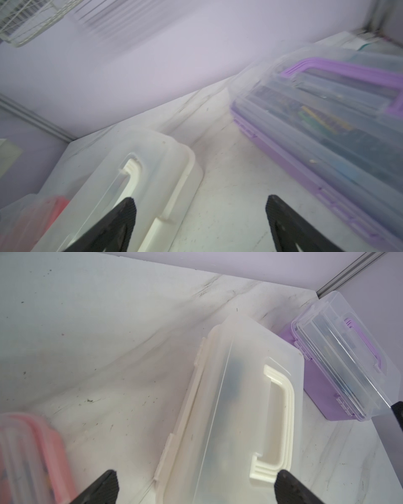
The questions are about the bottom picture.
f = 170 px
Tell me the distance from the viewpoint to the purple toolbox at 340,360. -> That's 37.0 cm.
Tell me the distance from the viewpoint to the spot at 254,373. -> That's 22.2 cm.
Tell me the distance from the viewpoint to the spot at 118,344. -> That's 28.8 cm.
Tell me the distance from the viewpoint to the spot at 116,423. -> That's 24.8 cm.
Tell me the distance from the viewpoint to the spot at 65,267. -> That's 29.6 cm.
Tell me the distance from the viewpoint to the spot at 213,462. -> That's 16.4 cm.
